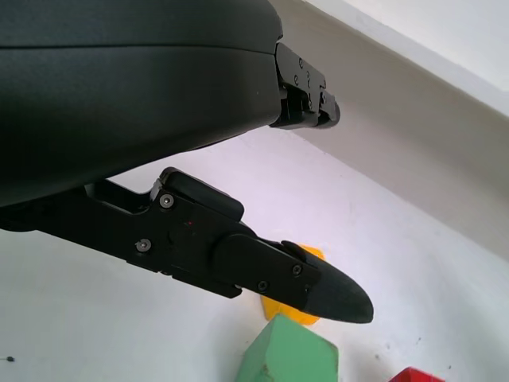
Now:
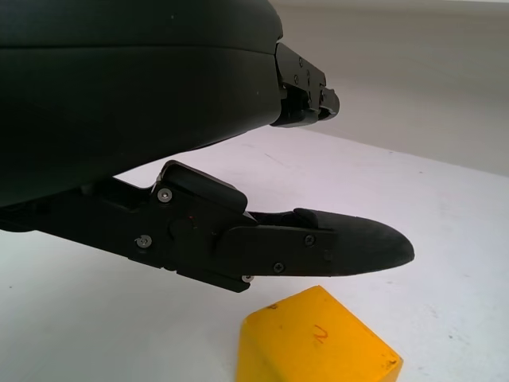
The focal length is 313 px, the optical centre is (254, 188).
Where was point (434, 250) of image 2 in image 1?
[354, 231]
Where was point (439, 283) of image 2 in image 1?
[355, 251]
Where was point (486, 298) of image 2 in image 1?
[377, 262]
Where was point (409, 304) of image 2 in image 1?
[339, 261]
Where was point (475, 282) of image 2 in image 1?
[373, 253]
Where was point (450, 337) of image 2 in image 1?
[358, 280]
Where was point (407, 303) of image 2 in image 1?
[338, 261]
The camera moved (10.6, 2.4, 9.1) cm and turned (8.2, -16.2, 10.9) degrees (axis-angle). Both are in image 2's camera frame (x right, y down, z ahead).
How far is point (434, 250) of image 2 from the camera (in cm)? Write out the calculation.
Same point in image 1: (354, 231)
Lens distortion: small
With the camera's turn undone = (354, 231) rotated by (-8.2, 16.2, -10.9) degrees = (482, 255)
Disparity in x = 482 - 434 = 48 px
Pixels from centre = 482 - 254 = 228 px
Depth = (focal length × move right - pixels from centre × move ahead) / disparity = (313 × 10.6 - 228 × 9.1) / 48 = (3317.8 - 2074.8) / 48 = 1243 / 48 = 25.9 cm
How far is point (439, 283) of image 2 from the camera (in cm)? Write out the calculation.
Same point in image 1: (355, 251)
Lens distortion: small
With the camera's turn undone = (355, 251) rotated by (-8.2, 16.2, -10.9) degrees = (490, 279)
Disparity in x = 490 - 439 = 51 px
Pixels from centre = 490 - 254 = 236 px
Depth = (focal length × move right - pixels from centre × move ahead) / disparity = (313 × 10.6 - 236 × 9.1) / 51 = (3317.8 - 2147.6) / 51 = 1170.2 / 51 = 22.9 cm
